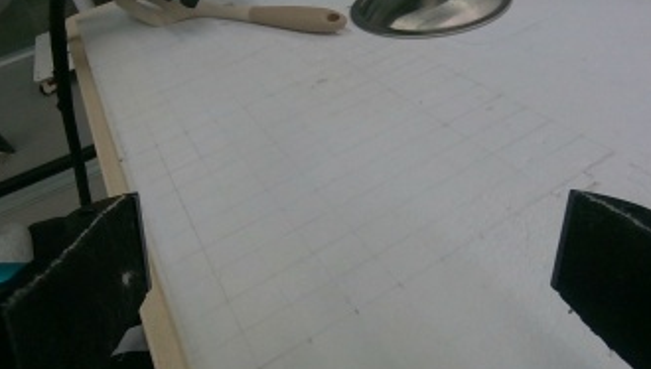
**Using depth, how far is pixel (x=24, y=20) from pixel (x=519, y=34) (millimetres)? Return JSON.**
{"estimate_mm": 2880}

**Distance from pixel (x=283, y=111) to pixel (x=306, y=291) (millimetres)? Return JSON.**
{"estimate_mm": 156}

**Tell me how far into the scene pixel (x=519, y=34) sits, measured from the camera. [millimetres] Return JSON.**
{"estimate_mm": 348}

**If I'm looking through this camera, how far away is pixel (x=306, y=291) (millimetres)? Return JSON.**
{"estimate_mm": 199}

**Pixel (x=24, y=20) or pixel (x=283, y=111), farther from camera? Return JSON.**
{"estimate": "pixel (x=24, y=20)"}

**Tell me the distance from the camera to pixel (x=42, y=180). [millimetres] Return JSON.**
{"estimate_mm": 1443}

**Tell me how far into the scene pixel (x=450, y=322) sits, measured from the camera. [millimetres] Return JSON.**
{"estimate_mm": 176}

**I'd like the distance from the camera to pixel (x=235, y=310). [millimetres] Return JSON.**
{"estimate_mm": 196}

